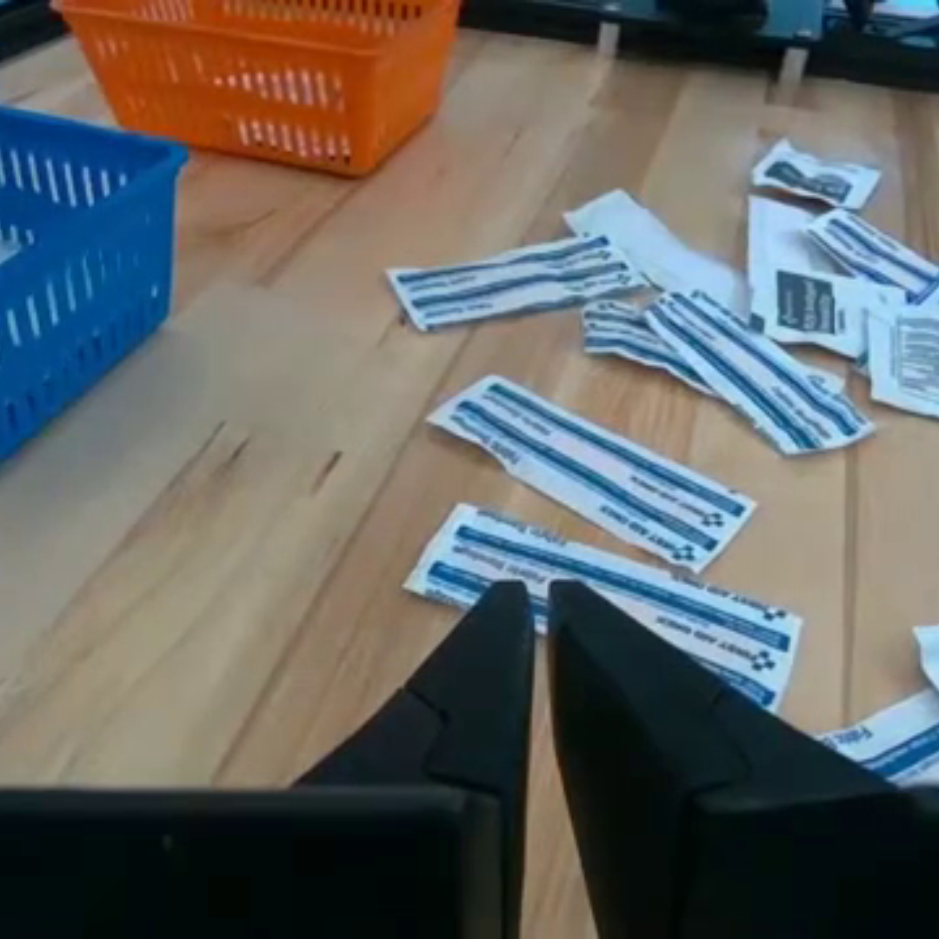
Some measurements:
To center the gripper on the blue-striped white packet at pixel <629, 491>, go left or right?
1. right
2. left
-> 1.
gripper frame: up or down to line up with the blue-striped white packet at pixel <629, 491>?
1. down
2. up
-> 1.
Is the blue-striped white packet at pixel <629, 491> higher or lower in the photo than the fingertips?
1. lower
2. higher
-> 2.
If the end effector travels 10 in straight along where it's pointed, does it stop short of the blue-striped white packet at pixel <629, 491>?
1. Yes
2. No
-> 2.
